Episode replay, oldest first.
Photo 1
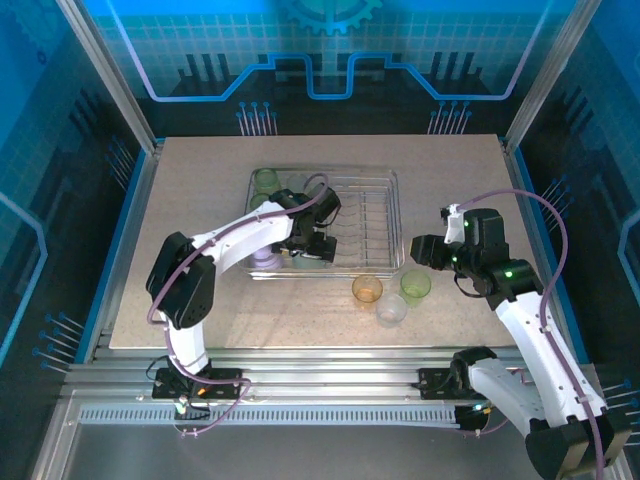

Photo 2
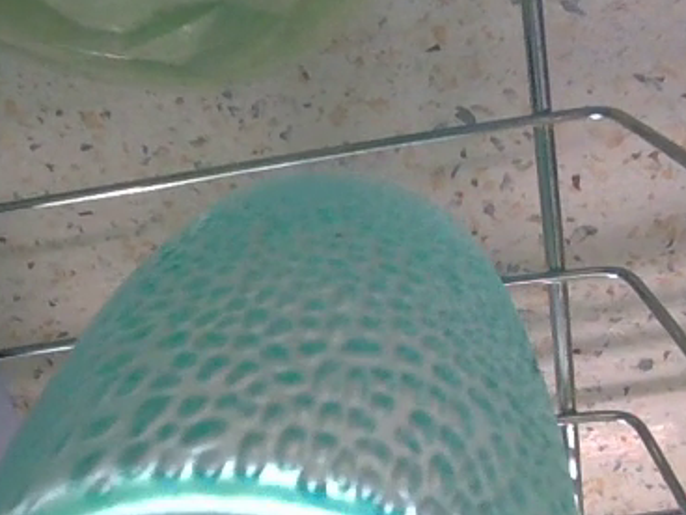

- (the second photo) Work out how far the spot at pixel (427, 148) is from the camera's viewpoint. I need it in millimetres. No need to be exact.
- Somewhere near 164 mm.
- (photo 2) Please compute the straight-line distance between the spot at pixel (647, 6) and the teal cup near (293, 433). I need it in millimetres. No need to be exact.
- That's roughly 143 mm.
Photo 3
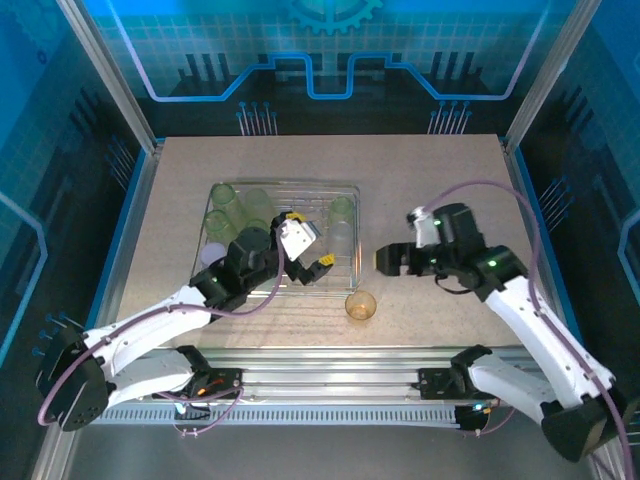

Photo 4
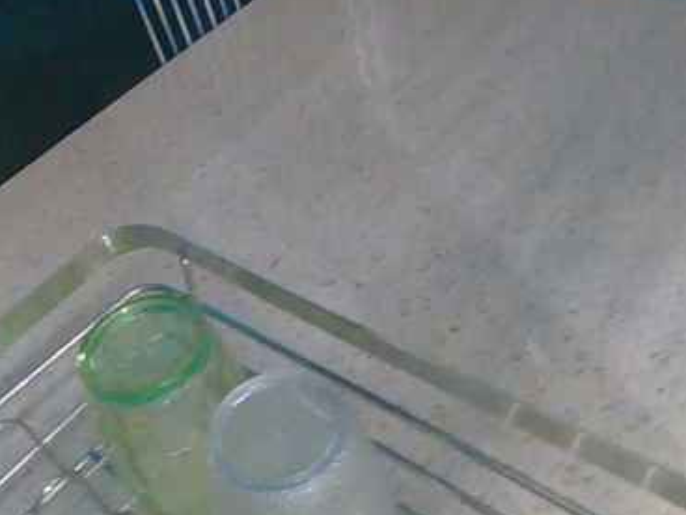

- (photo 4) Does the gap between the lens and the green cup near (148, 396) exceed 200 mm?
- yes
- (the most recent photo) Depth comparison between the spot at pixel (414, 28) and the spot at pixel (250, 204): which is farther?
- I'd go with the spot at pixel (414, 28).
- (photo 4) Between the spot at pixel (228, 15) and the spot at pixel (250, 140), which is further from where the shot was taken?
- the spot at pixel (228, 15)
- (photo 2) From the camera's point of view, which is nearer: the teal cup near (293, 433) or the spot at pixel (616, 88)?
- It's the teal cup near (293, 433).
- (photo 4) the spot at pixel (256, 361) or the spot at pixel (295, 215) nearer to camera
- Closer: the spot at pixel (256, 361)
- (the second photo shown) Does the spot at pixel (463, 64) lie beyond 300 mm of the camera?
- no
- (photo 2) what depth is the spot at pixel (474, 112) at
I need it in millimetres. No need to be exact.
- Close to 163 mm.
